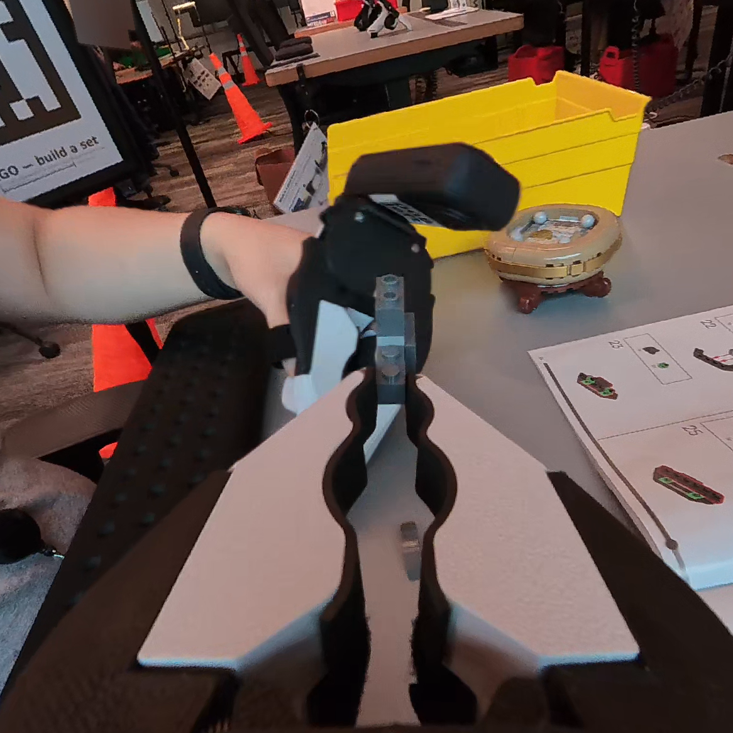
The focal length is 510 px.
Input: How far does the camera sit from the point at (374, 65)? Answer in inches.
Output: 62.2 inches.
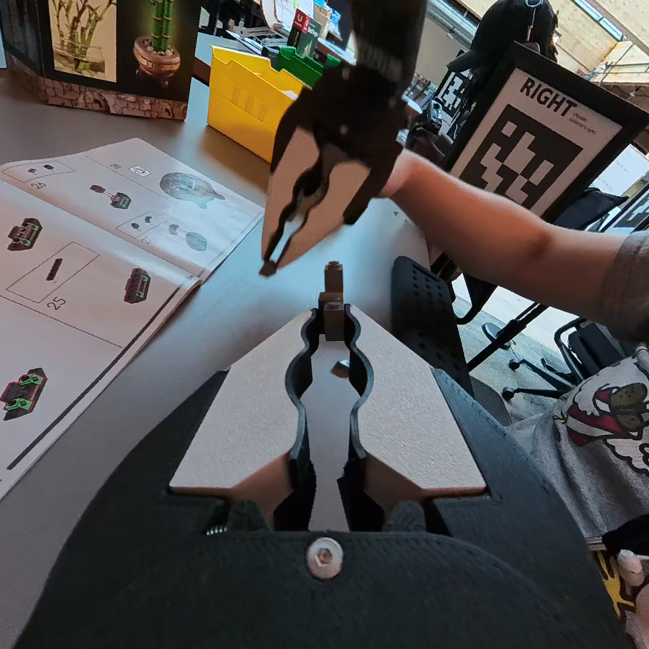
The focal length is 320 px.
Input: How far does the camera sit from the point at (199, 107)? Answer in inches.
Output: 23.1 inches.
